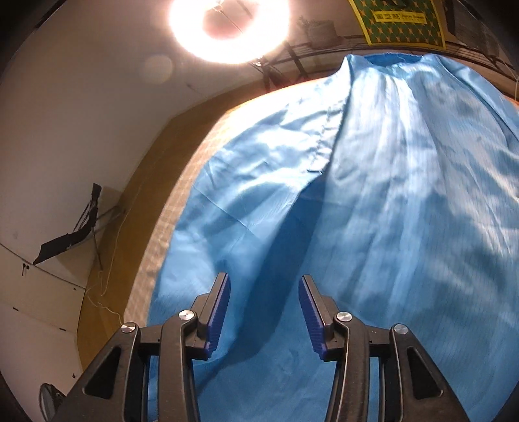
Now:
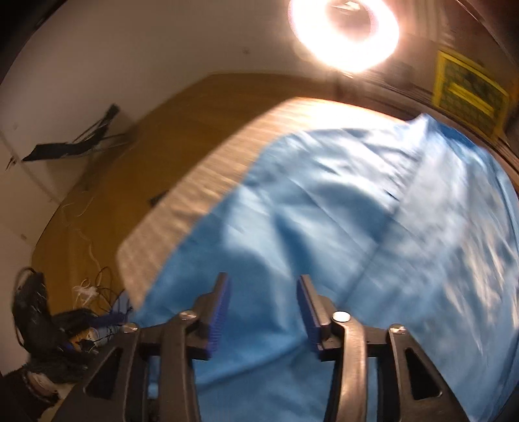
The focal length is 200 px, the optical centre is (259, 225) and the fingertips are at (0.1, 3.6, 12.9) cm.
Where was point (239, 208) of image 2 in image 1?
[171, 257]
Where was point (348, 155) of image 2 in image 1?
[265, 150]
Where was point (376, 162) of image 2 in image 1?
[295, 141]
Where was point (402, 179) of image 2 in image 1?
[327, 143]
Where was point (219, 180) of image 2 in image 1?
[170, 230]
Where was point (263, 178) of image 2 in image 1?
[190, 216]
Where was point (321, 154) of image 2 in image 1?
[240, 163]
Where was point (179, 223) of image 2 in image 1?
[151, 281]
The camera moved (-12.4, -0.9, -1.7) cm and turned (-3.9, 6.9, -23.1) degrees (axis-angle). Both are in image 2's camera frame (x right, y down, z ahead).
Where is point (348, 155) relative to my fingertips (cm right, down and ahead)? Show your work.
In image 1: (265, 150)
Lens distortion: too large to triangulate
Estimated depth: about 29.0 cm
Right of the camera: about 14.5 cm
Down from the camera: about -11.4 cm
Offset = (right, down, depth) - fingertips = (14.5, -11.4, 29.0) - (0.1, 3.6, 12.9) = (14.4, -15.0, 16.1) cm
Between the fingers? no
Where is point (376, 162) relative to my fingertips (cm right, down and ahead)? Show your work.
In image 1: (295, 141)
Lens distortion: too large to triangulate
Estimated depth: about 26.7 cm
Right of the camera: about 18.6 cm
Down from the camera: about -10.0 cm
Offset = (right, down, depth) - fingertips = (18.6, -10.0, 26.7) - (0.1, 3.6, 12.9) = (18.5, -13.6, 13.8) cm
Between the fingers? no
